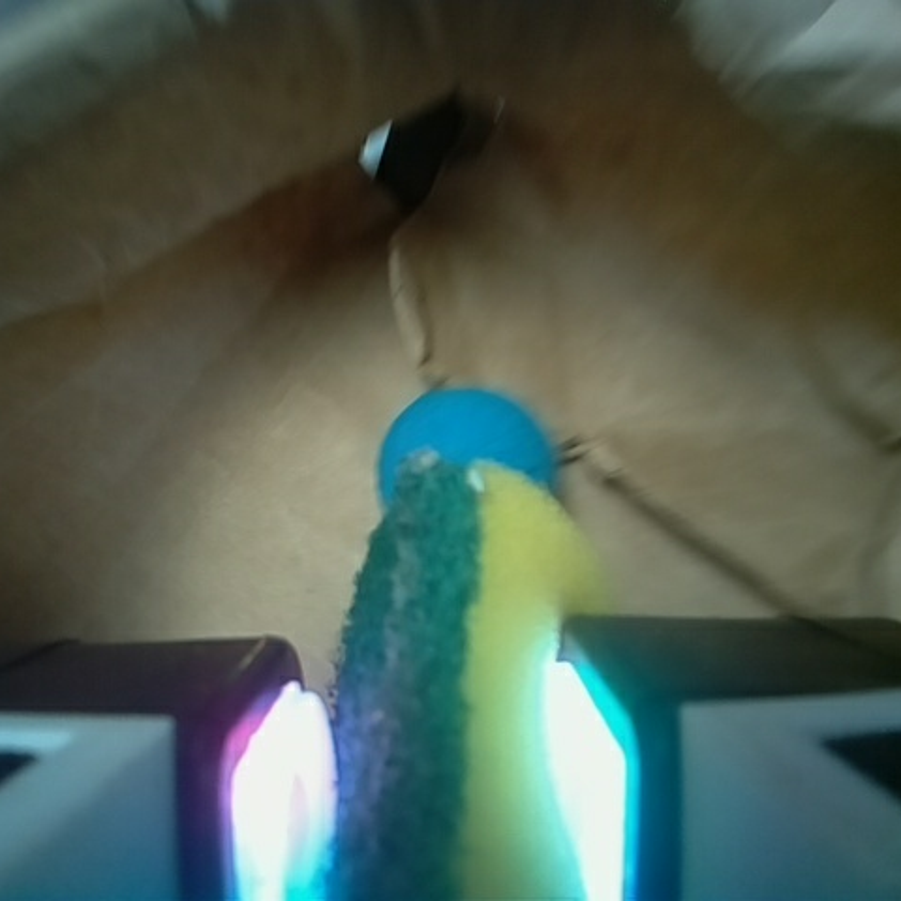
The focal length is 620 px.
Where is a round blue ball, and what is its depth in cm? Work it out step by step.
Position in the image: (460, 423)
Edge pixels: (381, 449), (546, 436)
Span in the image = sqrt((546 - 381)^2 + (449 - 436)^2) = 166 px
Physical span: about 3.7 cm
Depth = focal length * physical span / span in the image = 620 * 3.7 / 166 = 13.8 cm
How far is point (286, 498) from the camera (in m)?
0.16
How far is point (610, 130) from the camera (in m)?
0.15
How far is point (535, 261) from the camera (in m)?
0.18
